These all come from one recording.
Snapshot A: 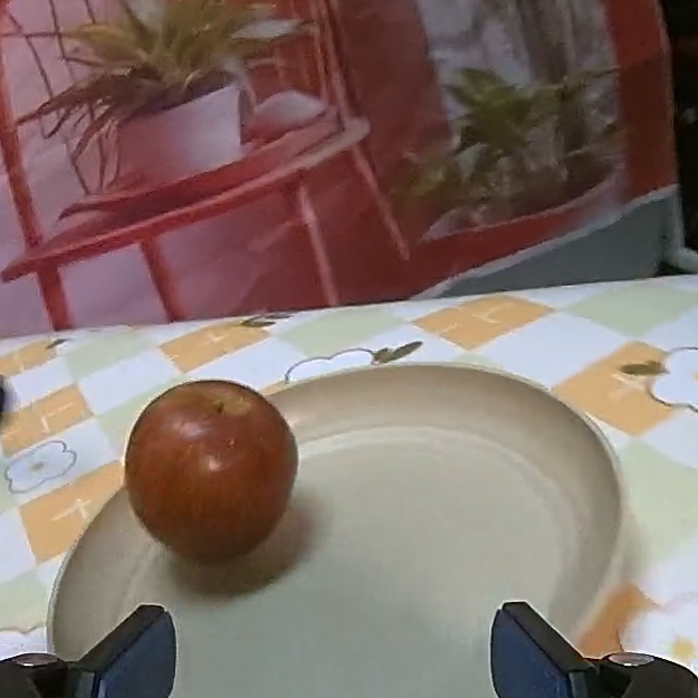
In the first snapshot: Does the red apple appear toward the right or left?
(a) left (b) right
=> a
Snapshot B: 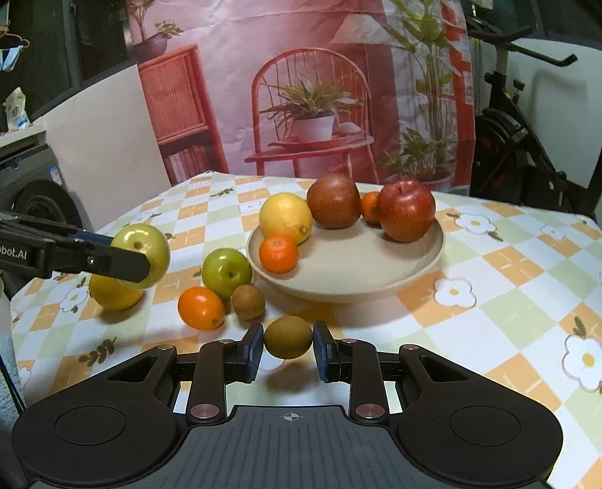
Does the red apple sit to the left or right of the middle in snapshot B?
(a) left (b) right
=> b
